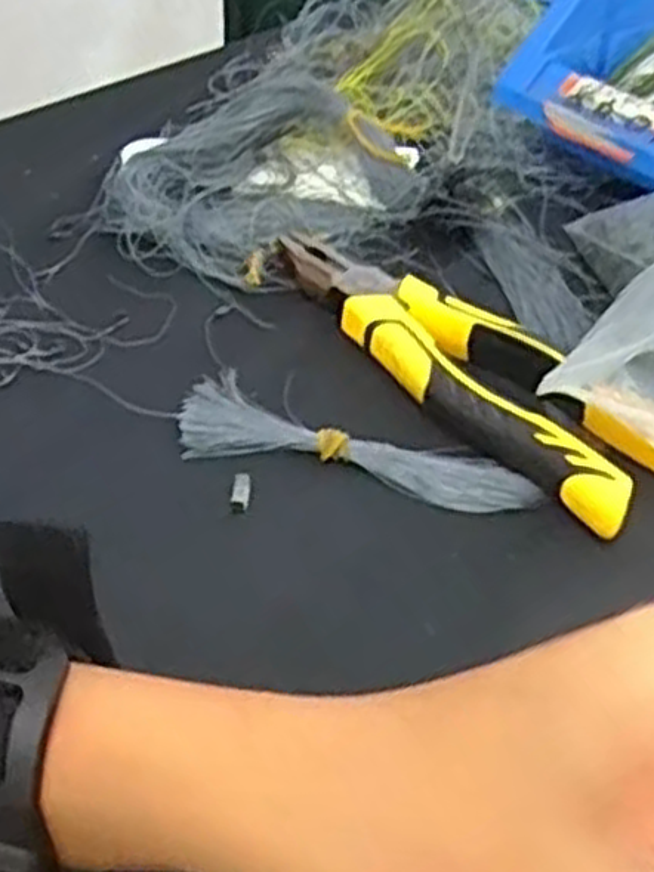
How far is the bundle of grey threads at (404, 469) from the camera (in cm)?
34.8
